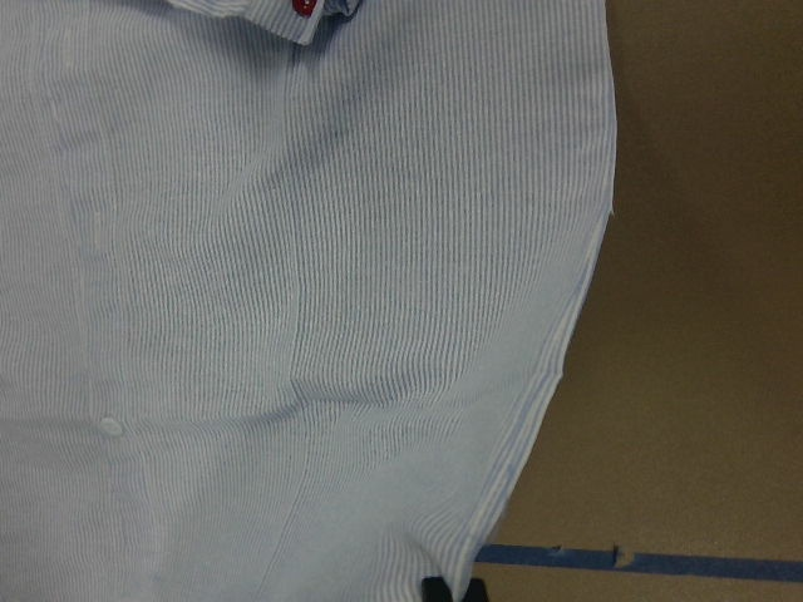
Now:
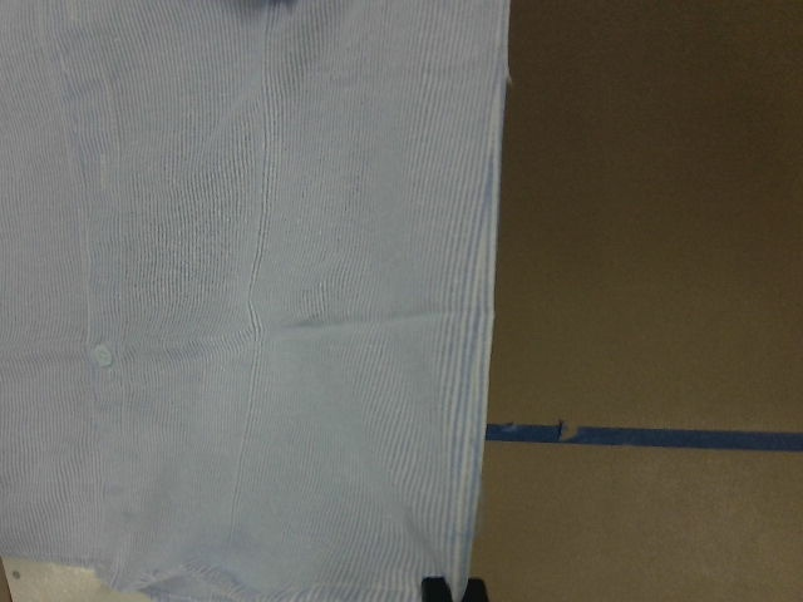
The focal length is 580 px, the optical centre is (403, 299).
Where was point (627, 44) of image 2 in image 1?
[693, 141]
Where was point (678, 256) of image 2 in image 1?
[748, 368]
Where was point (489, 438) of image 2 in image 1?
[535, 564]
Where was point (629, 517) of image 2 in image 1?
out of view
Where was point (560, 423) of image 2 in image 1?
[614, 548]
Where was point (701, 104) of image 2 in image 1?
[774, 207]
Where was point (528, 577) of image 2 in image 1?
out of view
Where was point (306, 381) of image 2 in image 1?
[332, 504]
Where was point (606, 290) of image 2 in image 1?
[668, 403]
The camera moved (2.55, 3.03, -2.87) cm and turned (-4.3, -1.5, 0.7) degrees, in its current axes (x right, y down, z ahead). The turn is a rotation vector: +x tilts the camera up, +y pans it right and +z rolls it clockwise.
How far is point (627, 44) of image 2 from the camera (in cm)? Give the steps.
In image 1: (693, 141)
Lens distortion: small
With the camera's turn undone = (693, 141) rotated by (4.3, 1.5, -0.7) degrees = (717, 87)
Shift in x = 717 - 627 = 90 px
Pixels from centre = 717 - 403 = 314 px
Depth = (focal length * move right - pixels from centre * move ahead) / shift = (580 * 2.55 - 314 * (-2.87)) / 90 = (1479 - (-901.18)) / 90 = 2380.18 / 90 = 26.4 cm
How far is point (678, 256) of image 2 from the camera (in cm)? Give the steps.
In image 1: (748, 368)
Lens distortion: small
With the camera's turn undone = (748, 368) rotated by (4.3, 1.5, -0.7) degrees = (767, 321)
Shift in x = 767 - 678 = 89 px
Pixels from centre = 767 - 403 = 364 px
Depth = (focal length * move right - pixels from centre * move ahead) / shift = (580 * 2.55 - 364 * (-2.87)) / 89 = (1479 - (-1044.68)) / 89 = 2523.68 / 89 = 28.4 cm
